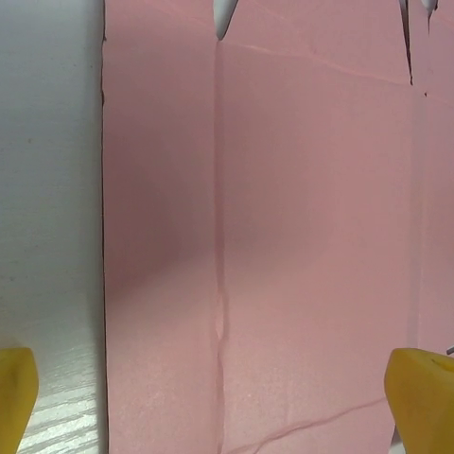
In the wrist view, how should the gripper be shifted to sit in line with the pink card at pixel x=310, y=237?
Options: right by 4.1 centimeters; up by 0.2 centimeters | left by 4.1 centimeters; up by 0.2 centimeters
right by 4.1 centimeters; up by 0.2 centimeters
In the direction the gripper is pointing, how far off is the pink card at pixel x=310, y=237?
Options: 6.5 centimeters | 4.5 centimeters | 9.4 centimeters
6.5 centimeters
